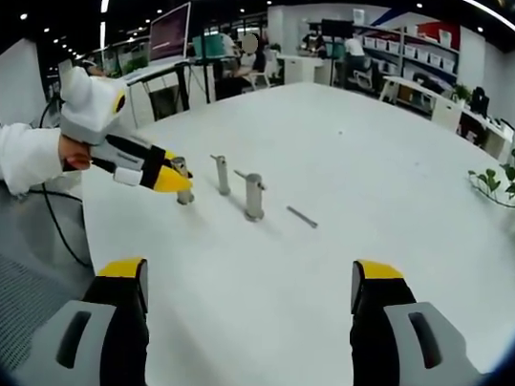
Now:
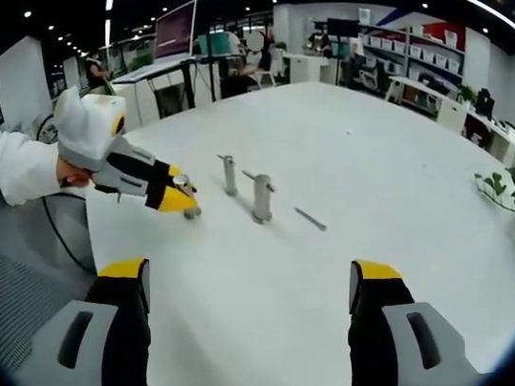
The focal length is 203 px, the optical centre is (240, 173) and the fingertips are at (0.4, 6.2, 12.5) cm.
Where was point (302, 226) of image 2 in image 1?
[294, 224]
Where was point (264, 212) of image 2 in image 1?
[256, 210]
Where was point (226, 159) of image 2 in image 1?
[219, 159]
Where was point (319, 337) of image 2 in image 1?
[314, 335]
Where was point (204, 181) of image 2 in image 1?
[198, 181]
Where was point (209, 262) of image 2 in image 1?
[204, 259]
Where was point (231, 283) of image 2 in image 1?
[225, 279]
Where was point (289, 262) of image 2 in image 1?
[281, 259]
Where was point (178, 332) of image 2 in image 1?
[175, 331]
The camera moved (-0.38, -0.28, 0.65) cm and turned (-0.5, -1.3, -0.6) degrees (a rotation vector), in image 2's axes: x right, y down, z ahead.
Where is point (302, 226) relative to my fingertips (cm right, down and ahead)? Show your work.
Same point in image 1: (294, 224)
Lens distortion: small
Without the rotation = (294, 224) rotated by (0.5, 1.3, 0.6) degrees = (298, 223)
Disparity in x = 298 − 302 = -4 px, too small to triangulate
Depth by eye ≈ 25.0 cm
Right of the camera ≈ 8.1 cm
Down from the camera ≈ 6.9 cm
Offset = (right, down, depth) − fingertips = (8.1, 6.9, 25.0) − (0.4, 6.2, 12.5) = (7.7, 0.7, 12.5) cm
Between the fingers? no
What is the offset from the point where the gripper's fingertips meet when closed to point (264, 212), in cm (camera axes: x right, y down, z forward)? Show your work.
Same point in image 1: (256, 210)
Lens distortion: small
Without the rotation = (256, 210) rotated by (0.5, 1.3, 0.6) degrees = (260, 208)
Disparity in x = 260 − 264 = -4 px, too small to triangulate
Depth by eye ≈ 25.3 cm
Right of the camera = (x − centre x) × depth / focal length = (264 − 240) × 25.3 / 203 = 3.0 cm
Down from the camera = (y − centre y) × depth / focal length = (212 − 173) × 25.3 / 203 = 4.9 cm
Offset = (right, down, depth) − fingertips = (3.0, 4.9, 25.3) − (0.4, 6.2, 12.5) = (2.6, -1.3, 12.8) cm
Between the fingers? no
